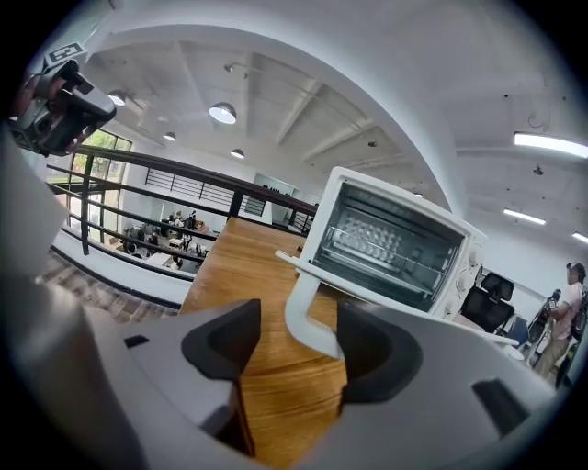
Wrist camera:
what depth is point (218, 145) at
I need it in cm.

462.2 cm.

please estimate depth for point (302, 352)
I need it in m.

0.136 m.

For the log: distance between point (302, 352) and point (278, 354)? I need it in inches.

1.2 in.

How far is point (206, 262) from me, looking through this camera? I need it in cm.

24.2 cm.

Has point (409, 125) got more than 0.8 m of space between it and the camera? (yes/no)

Yes.

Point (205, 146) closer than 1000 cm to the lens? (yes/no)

Yes.

